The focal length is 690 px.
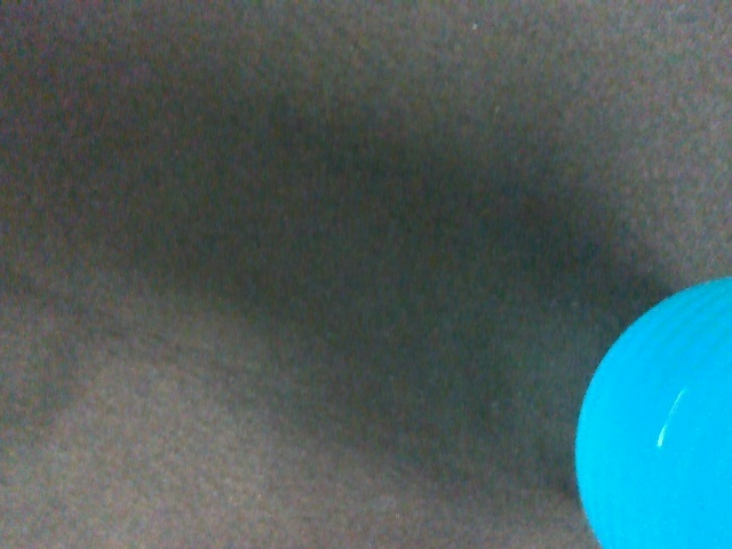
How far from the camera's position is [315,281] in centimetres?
15.2

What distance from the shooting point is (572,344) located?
151 mm

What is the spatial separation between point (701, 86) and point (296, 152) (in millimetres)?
88

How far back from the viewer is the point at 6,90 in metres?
0.154

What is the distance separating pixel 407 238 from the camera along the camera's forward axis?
0.152 metres

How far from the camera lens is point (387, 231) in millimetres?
152

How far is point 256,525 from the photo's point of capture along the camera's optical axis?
0.499 ft

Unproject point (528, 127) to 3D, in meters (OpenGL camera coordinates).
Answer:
(0.035, 0.032, -0.152)

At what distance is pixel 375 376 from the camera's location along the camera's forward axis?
152 mm

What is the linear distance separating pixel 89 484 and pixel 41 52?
0.095 metres

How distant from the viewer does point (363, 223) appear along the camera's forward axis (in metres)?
0.152

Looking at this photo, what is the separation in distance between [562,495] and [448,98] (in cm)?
8.9

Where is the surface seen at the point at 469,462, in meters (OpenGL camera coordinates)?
(0.022, -0.041, -0.151)

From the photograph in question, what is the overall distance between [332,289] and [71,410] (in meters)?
0.062

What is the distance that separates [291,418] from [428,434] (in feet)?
0.099

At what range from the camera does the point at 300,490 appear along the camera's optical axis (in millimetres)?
152

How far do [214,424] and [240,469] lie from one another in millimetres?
11

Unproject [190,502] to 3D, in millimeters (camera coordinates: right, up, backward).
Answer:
(-38, -49, -152)
